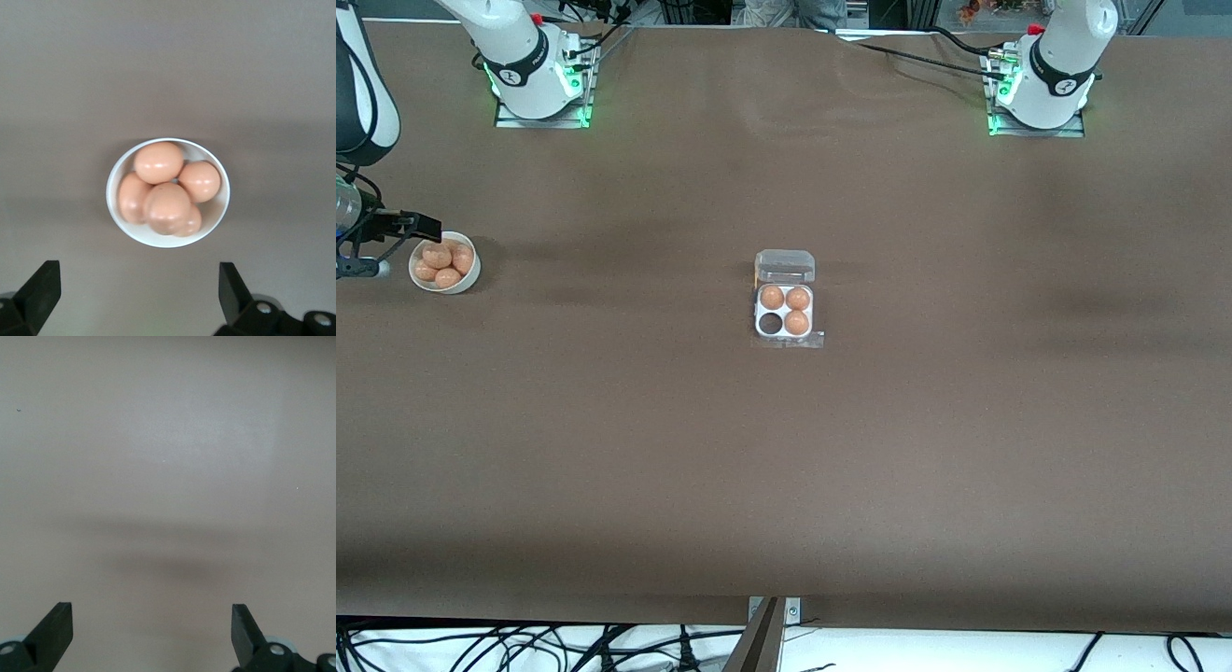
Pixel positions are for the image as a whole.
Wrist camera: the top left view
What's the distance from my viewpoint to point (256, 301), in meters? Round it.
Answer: It's roughly 0.11 meters from the lens.
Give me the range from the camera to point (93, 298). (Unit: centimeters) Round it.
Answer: Roughly 37 centimeters from the viewpoint.
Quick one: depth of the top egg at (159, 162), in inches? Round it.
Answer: I'd estimate 10 inches.
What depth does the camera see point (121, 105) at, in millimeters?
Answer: Estimated at 276 millimeters.
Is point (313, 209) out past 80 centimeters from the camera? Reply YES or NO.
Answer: NO
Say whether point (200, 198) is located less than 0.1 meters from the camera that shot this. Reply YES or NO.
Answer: NO
